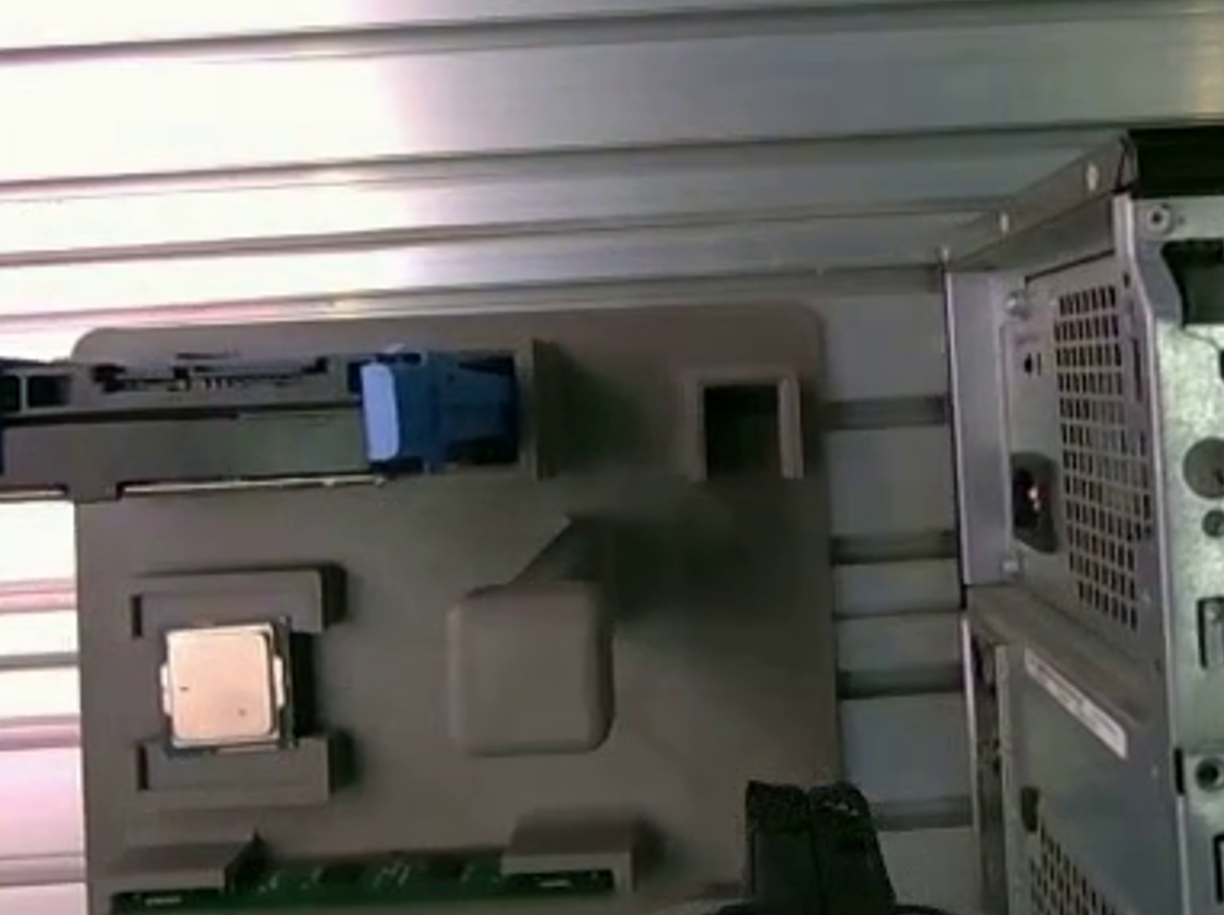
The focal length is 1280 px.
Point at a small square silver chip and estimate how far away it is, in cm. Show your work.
Pixel: (223, 672)
Opposite edges: (162, 685), (287, 685)
Apparent size = 287 − 162 = 125 px
True size ≈ 3.5 cm
Distance = focal length × true size / apparent size = 1280 × 3.5 / 125 = 35.8 cm
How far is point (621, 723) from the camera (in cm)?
36.4
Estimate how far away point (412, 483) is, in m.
0.363
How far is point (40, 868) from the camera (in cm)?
36.6
